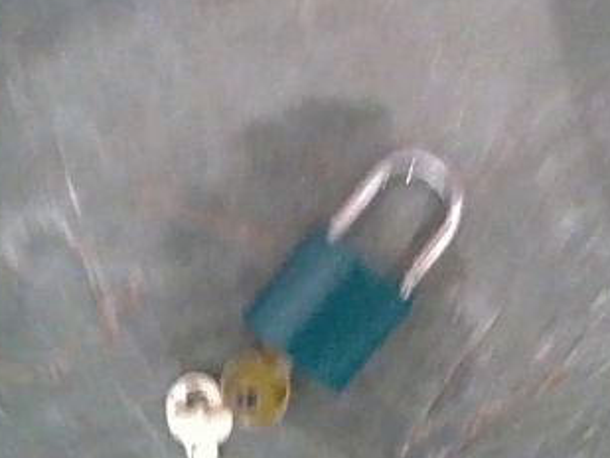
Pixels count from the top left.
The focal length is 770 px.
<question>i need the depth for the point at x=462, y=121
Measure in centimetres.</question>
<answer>approximately 15.5 cm</answer>
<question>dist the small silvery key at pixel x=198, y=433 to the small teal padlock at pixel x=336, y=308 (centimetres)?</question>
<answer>approximately 4.1 cm</answer>
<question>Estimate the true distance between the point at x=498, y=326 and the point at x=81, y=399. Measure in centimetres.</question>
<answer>approximately 8.8 cm</answer>
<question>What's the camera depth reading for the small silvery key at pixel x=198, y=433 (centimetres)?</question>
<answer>approximately 16.1 cm</answer>
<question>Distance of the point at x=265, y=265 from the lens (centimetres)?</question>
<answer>approximately 15.8 cm</answer>
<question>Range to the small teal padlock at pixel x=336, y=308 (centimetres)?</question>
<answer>approximately 14.9 cm</answer>
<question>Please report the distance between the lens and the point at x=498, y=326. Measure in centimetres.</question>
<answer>approximately 15.8 cm</answer>
